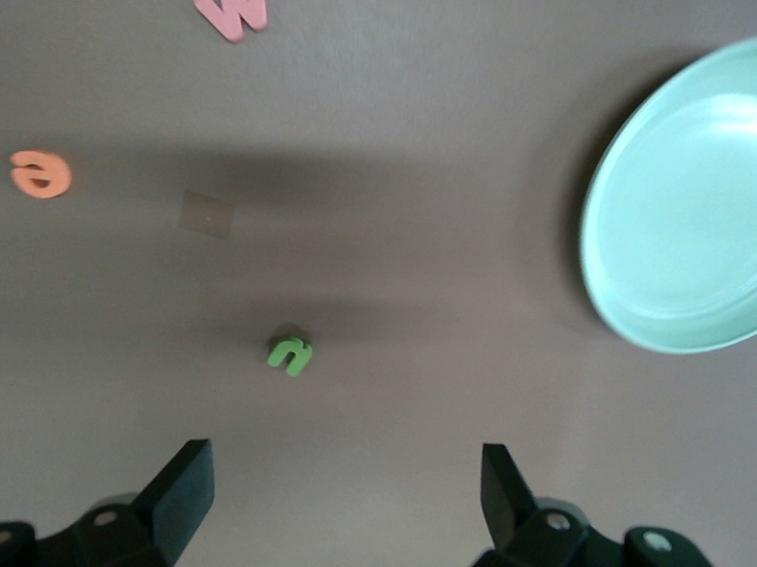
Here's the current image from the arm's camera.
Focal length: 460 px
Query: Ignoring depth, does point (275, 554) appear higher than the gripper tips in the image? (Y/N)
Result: N.
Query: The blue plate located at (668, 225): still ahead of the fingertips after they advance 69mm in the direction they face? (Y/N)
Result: Y.
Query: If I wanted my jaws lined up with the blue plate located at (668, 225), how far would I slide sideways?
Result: 20.6cm to the right.
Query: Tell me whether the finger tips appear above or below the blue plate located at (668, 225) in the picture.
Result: Below.
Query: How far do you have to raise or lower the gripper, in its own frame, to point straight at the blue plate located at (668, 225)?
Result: 8.3cm up.
